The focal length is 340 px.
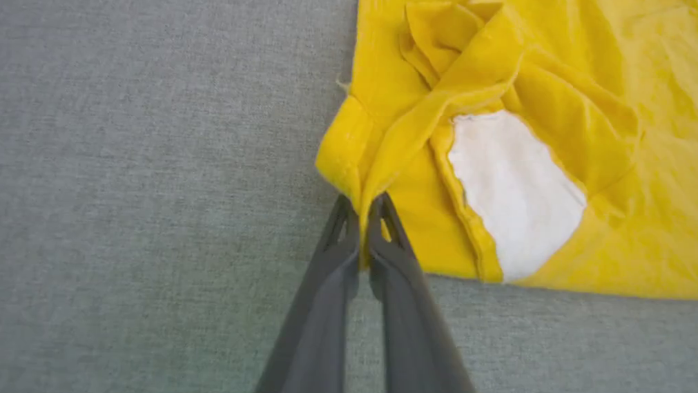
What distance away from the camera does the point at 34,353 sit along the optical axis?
0.10 m

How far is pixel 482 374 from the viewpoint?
0.12 metres

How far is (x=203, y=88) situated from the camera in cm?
14.0

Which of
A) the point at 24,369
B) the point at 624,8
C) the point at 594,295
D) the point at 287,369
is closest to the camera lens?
the point at 287,369

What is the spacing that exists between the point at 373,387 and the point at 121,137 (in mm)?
131

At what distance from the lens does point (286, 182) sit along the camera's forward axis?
0.13 meters

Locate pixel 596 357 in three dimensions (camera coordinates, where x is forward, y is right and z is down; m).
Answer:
(0.133, 0.098, 0.064)

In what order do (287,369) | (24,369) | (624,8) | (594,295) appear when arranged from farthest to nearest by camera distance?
1. (624,8)
2. (594,295)
3. (24,369)
4. (287,369)

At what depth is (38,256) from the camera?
4.42 inches

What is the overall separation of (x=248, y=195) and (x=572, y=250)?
12.8cm

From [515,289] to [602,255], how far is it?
4.0 centimetres

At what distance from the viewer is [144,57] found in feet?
0.46

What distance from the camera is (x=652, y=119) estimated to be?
6.90 inches

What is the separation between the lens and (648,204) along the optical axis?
0.476 ft

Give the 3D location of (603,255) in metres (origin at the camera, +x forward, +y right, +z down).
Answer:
(0.137, 0.105, 0.024)

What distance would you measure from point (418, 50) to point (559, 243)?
10.6 cm

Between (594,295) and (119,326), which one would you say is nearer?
(119,326)

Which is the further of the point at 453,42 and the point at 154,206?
the point at 453,42

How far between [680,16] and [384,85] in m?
0.25

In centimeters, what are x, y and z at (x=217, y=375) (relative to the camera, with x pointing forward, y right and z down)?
(11.1, -4.2, 5.8)

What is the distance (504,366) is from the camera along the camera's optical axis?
0.13 metres

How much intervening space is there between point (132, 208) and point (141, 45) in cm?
7.5
